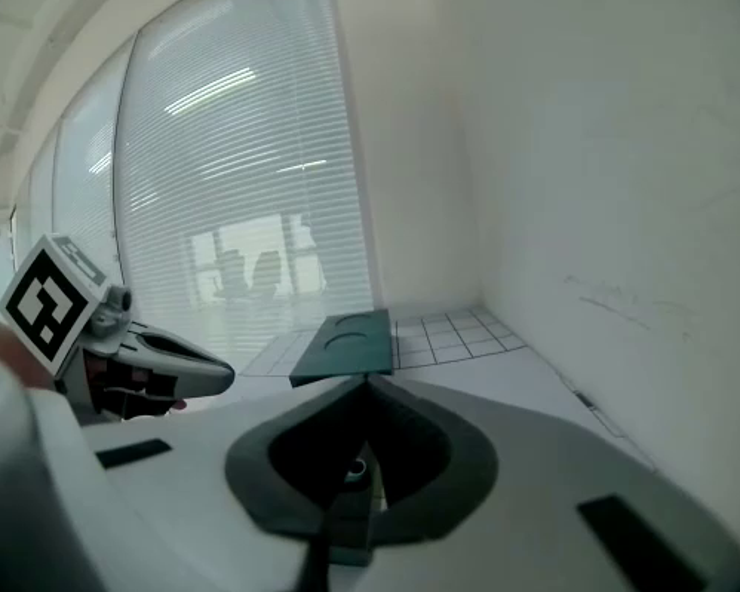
Measured from the camera, the farther of the spot at (500, 138) and the spot at (374, 230) is the spot at (374, 230).
The camera is separated from the spot at (264, 251) by 605 mm.
The front-to-back separation from the spot at (192, 347) back to the spot at (467, 122) is 223 mm.
